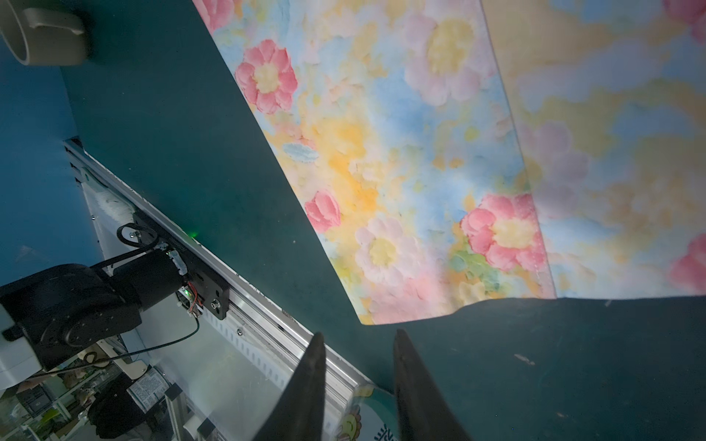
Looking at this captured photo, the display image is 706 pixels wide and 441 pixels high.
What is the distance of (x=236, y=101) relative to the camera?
20.6 cm

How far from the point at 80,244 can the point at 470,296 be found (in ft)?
2.48

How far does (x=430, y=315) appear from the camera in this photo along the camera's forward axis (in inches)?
7.05

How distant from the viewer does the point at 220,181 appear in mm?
258

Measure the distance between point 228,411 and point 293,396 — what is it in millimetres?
605

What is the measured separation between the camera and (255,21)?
0.17m

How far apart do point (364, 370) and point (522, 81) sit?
257 mm

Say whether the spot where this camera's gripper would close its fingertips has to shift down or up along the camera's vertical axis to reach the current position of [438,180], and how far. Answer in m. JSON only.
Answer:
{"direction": "up", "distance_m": 0.064}

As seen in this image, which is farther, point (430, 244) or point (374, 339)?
point (374, 339)

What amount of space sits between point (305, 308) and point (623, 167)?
0.848 ft

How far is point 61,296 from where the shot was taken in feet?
0.82

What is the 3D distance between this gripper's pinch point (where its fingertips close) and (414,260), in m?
0.09

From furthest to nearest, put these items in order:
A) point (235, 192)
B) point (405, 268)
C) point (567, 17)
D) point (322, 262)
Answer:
point (235, 192), point (322, 262), point (405, 268), point (567, 17)

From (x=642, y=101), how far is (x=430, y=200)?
9.4 centimetres

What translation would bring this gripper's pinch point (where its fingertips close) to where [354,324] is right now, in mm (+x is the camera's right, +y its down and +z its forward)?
(1, 55, 138)

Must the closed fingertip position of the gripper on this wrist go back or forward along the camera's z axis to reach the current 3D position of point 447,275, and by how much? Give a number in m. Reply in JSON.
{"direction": "forward", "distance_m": 0.070}

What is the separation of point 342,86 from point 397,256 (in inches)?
4.50

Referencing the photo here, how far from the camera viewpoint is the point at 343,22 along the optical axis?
0.14 meters

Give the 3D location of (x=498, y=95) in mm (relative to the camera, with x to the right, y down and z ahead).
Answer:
(69, -49, 119)

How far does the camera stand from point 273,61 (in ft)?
0.56

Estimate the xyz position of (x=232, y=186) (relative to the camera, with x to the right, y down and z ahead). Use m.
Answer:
(-0.123, -0.017, 0.250)

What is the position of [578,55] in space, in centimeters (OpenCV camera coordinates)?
(9.4, -5.8, 10.3)

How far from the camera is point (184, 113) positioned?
0.25 metres

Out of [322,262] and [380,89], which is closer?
[380,89]

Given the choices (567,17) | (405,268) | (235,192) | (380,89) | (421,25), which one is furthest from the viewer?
(235,192)

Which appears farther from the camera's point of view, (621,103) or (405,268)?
(405,268)

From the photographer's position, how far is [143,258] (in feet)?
1.08
